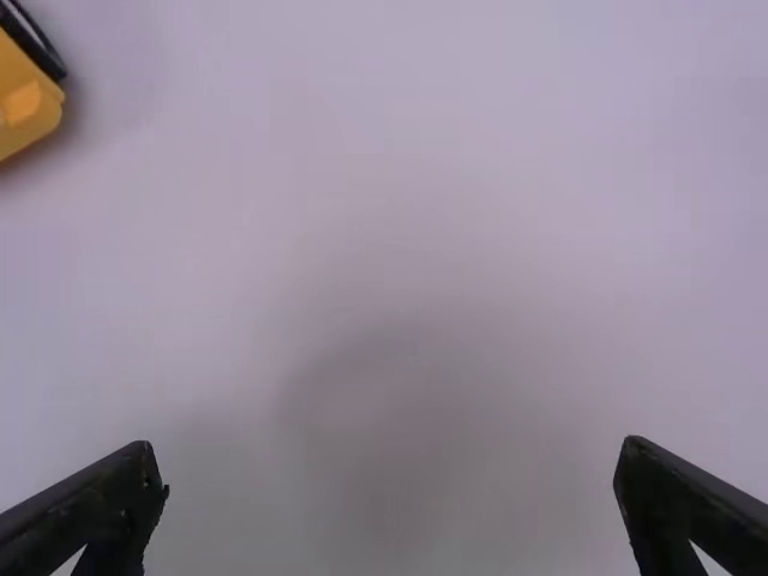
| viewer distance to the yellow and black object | 10.4 cm |
